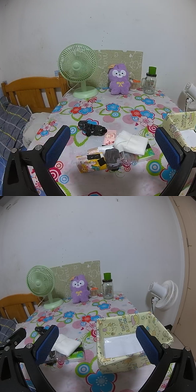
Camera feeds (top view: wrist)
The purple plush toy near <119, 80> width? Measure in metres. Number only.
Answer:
0.131
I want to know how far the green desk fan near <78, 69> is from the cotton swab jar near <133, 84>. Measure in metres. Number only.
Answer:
0.389
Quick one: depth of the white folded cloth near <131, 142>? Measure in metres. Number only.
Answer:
0.254
